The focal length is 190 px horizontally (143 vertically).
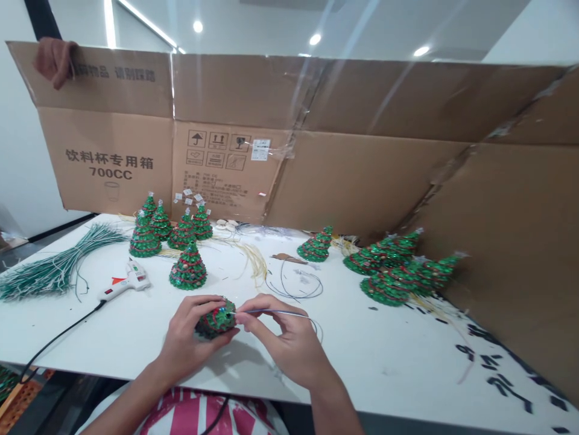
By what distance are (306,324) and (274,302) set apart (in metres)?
0.04

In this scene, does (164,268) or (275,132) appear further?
(275,132)

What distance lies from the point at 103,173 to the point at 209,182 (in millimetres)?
412

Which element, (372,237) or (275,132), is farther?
(372,237)

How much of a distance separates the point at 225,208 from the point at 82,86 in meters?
0.67

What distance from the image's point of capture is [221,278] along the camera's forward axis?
505 mm

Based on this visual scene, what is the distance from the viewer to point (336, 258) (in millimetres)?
810

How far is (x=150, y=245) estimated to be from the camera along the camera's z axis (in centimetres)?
46.0

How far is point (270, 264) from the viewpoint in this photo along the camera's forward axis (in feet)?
2.12

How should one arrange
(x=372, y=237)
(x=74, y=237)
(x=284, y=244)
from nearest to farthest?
(x=74, y=237) → (x=284, y=244) → (x=372, y=237)

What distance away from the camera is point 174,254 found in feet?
1.72

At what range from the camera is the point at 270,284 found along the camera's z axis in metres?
0.56

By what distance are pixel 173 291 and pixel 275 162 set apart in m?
0.59

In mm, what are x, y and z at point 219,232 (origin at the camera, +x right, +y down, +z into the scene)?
(-265, 82, 713)

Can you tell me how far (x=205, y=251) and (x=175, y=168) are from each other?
41.8cm

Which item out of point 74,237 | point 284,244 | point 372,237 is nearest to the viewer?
point 74,237

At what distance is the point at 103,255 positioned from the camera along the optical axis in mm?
401

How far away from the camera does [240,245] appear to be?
688 millimetres

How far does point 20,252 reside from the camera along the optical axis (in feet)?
2.60

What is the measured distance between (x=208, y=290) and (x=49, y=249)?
1.588 feet

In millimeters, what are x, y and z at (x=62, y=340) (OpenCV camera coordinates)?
(-384, 297, 216)

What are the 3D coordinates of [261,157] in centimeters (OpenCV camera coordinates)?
(-8.7, -25.6, 62.5)

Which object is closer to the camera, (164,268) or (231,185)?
(164,268)
